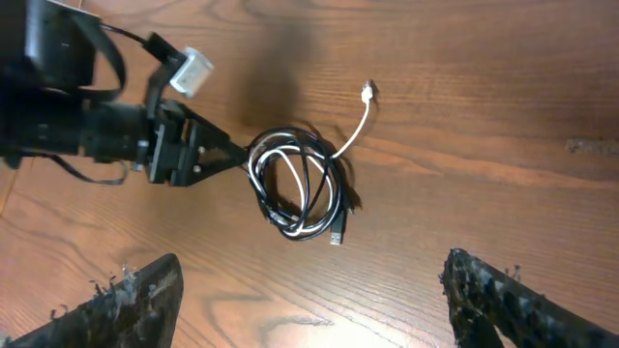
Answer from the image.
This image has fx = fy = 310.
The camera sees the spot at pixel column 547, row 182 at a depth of 27.9 centimetres.
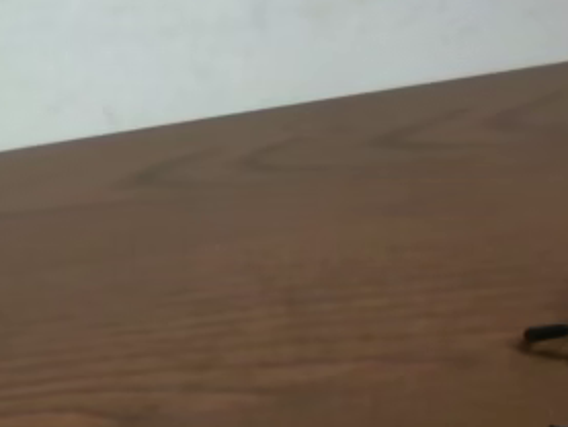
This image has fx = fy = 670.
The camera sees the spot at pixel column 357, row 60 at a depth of 61.3 centimetres.
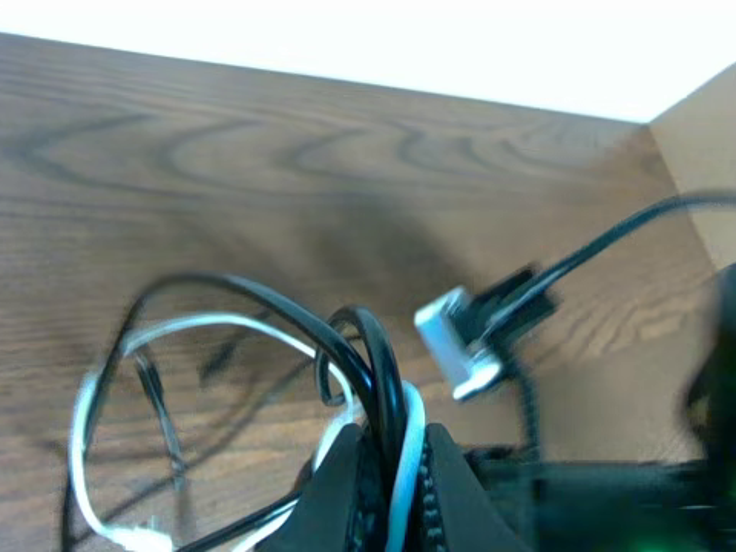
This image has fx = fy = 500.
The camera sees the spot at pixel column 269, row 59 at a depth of 47.8 centimetres.
